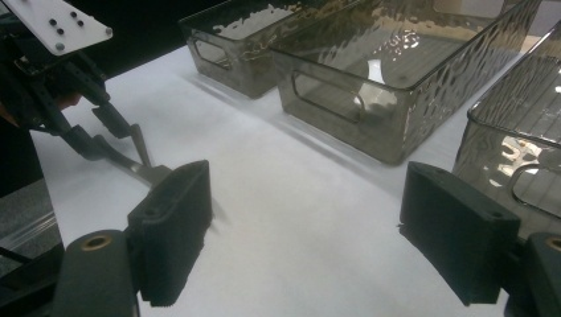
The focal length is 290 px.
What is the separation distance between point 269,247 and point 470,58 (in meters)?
0.228

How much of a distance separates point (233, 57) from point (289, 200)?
0.192 metres

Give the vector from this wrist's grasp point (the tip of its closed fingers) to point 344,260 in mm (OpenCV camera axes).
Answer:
(35, 63, 82)

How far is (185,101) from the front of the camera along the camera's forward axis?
1.283 feet

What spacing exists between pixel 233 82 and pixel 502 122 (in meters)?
0.290

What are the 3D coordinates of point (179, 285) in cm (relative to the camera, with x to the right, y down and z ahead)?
(-2.6, 3.2, 7.3)

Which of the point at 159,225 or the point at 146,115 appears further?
the point at 146,115

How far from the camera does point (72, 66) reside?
0.277 metres

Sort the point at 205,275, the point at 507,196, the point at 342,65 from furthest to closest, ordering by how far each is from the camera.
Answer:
the point at 342,65 > the point at 205,275 > the point at 507,196

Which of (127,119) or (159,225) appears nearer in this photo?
(159,225)

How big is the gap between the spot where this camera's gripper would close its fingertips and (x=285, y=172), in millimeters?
152

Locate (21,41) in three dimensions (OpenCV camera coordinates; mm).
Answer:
(-202, -92, 224)

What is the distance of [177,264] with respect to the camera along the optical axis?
0.071m

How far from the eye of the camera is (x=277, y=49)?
10.83 inches

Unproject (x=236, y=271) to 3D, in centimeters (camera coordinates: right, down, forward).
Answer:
(-3.1, 8.0, 20.2)

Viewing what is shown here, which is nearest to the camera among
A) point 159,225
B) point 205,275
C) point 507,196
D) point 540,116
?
point 159,225

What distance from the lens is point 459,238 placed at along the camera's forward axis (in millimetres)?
73

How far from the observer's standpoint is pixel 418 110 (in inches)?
8.57

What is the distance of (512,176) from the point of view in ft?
0.529

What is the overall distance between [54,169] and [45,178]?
0.014 m

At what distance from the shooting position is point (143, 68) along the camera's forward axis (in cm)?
49.9

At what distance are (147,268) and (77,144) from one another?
0.907 feet

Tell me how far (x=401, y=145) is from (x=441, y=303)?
11.4 centimetres

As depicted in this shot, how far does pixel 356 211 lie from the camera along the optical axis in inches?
8.69

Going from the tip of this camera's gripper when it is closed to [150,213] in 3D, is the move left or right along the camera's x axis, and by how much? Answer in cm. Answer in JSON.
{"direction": "left", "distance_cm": 3.9}

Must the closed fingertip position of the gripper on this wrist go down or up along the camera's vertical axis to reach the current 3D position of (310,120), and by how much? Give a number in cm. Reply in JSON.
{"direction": "up", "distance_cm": 4.6}
